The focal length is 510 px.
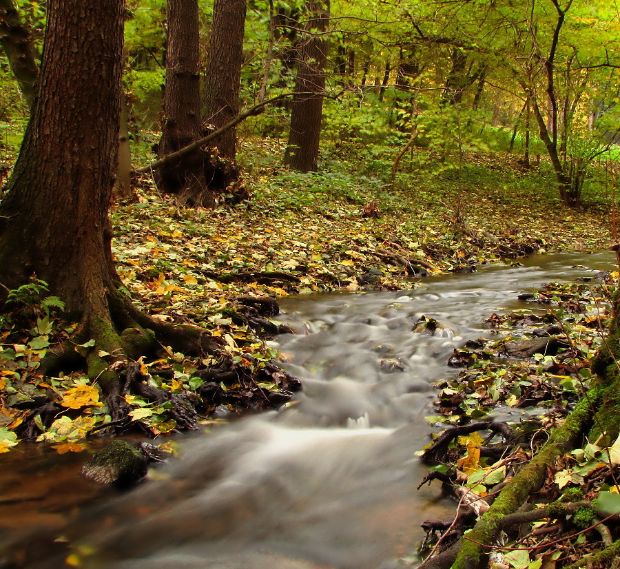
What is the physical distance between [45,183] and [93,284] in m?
0.88

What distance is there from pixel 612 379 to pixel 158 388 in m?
3.15

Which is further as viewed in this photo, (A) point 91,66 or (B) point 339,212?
(B) point 339,212

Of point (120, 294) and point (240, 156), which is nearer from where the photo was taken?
point (120, 294)

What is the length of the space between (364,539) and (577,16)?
17.8 m

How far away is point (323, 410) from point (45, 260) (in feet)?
8.66

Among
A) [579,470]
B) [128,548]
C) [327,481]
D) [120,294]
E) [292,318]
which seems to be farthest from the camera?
[292,318]

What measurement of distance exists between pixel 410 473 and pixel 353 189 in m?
11.8

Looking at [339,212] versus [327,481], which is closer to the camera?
[327,481]

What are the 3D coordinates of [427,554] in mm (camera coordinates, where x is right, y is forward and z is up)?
(592, 2557, -1362)

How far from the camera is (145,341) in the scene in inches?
174

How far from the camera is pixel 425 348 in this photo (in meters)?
5.55

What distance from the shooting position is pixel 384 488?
11.0 ft

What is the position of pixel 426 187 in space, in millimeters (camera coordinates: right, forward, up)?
(3990, 17344, 3331)

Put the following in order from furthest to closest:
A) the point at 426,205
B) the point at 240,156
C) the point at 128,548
1. the point at 426,205
2. the point at 240,156
3. the point at 128,548

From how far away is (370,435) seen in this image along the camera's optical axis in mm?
4152

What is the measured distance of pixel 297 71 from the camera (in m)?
10.7

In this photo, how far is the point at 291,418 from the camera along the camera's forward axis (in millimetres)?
4297

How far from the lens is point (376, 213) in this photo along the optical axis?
41.6 feet

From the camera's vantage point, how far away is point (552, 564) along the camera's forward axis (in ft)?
6.13

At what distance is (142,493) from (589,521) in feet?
8.25

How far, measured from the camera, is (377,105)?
51.0ft

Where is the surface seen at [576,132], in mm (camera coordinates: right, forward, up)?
(9089, 17281, 5172)
